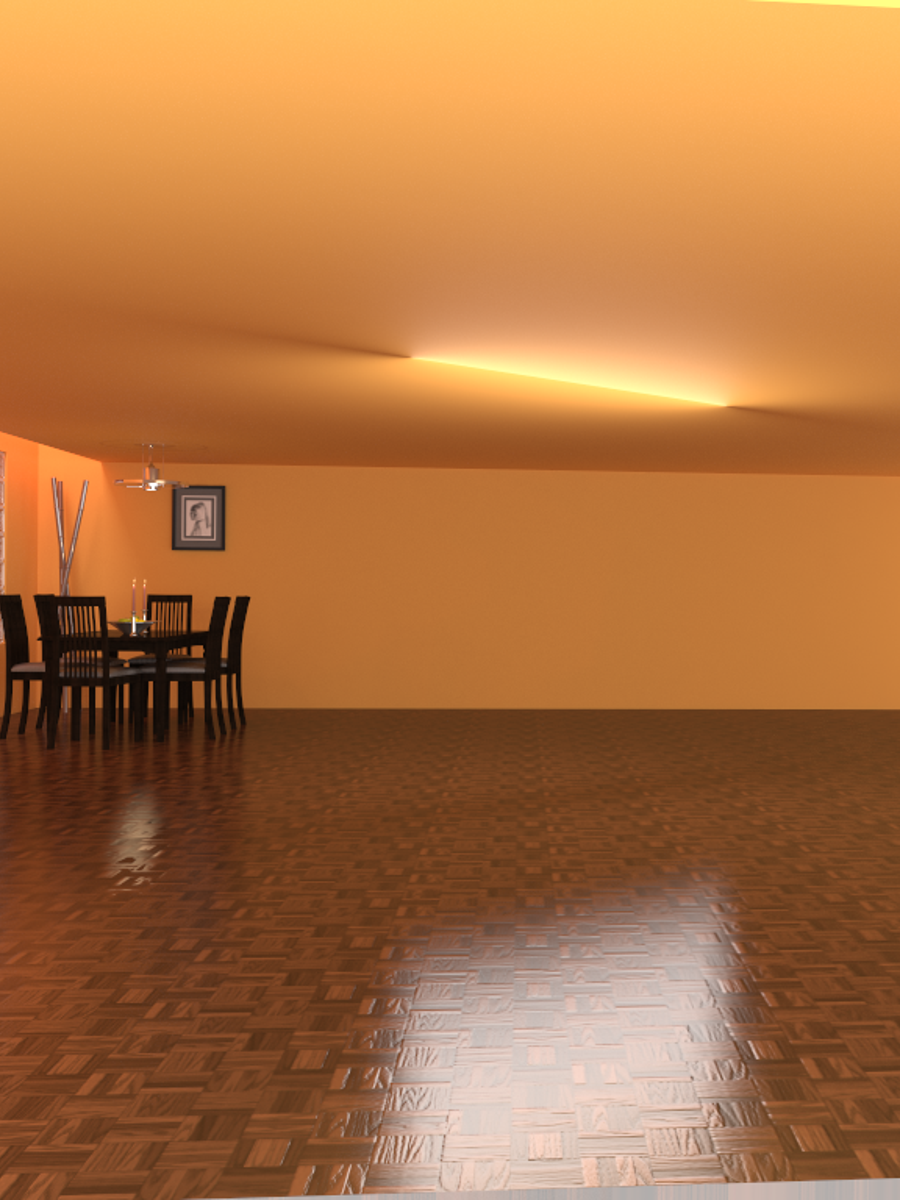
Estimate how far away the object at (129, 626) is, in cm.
808.9
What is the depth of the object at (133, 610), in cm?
783.6
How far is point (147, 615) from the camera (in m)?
8.35
